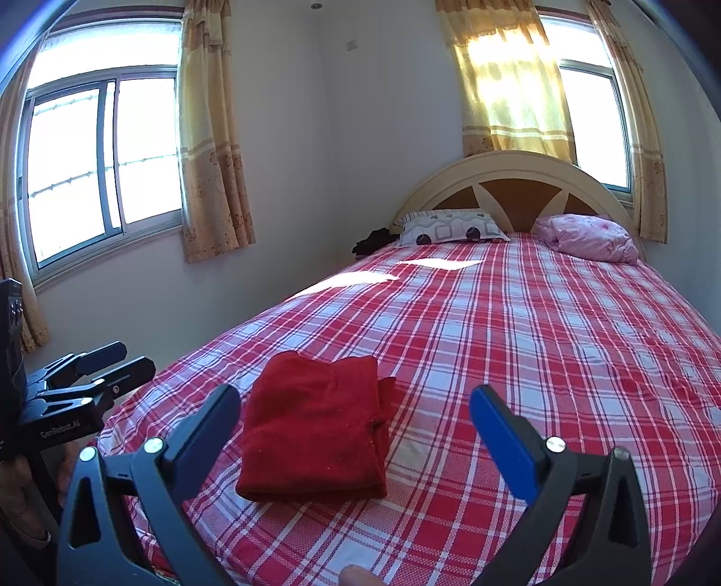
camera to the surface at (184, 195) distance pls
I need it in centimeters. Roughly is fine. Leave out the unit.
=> 111
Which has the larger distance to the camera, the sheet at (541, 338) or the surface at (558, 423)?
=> sheet at (541, 338)
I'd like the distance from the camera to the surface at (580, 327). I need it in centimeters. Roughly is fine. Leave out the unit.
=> 50
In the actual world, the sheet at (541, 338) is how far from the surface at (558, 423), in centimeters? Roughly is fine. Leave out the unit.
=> 24
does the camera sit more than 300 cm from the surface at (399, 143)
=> no
